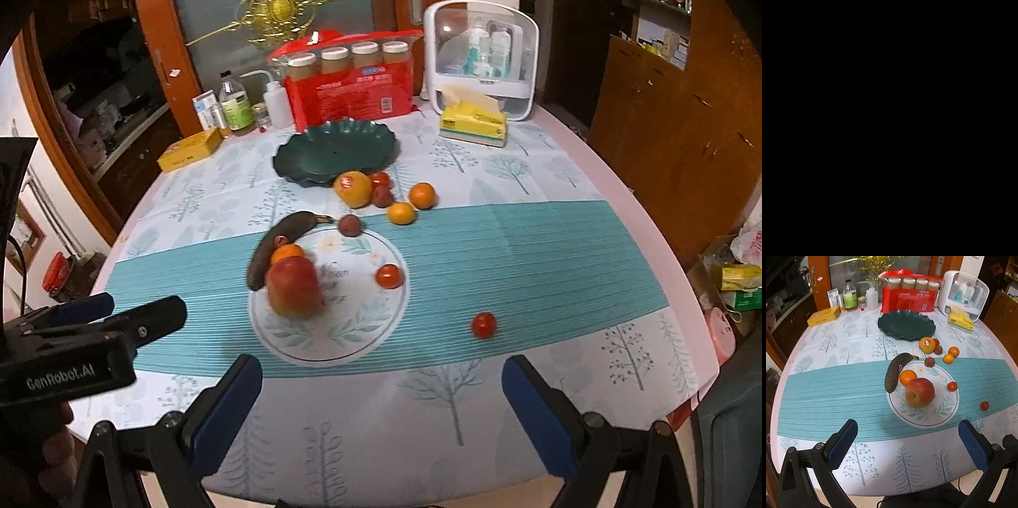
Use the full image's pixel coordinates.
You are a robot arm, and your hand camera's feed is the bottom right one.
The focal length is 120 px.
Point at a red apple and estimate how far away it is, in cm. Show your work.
Pixel: (919, 392)
Edge pixels: (920, 377), (920, 407)
Apparent size = 407 - 377 = 30 px
Real size ~ 6.7 cm
Depth = focal length * real size / apparent size = 120 * 6.7 / 30 = 26.8 cm
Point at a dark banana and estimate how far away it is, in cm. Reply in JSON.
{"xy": [895, 374], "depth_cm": 30.7}
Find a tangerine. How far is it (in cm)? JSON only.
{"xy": [907, 377], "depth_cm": 29.8}
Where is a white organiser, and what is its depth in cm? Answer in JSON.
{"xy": [964, 298], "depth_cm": 47.3}
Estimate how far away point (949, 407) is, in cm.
30.4
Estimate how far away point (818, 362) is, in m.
0.334
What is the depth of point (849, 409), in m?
0.273
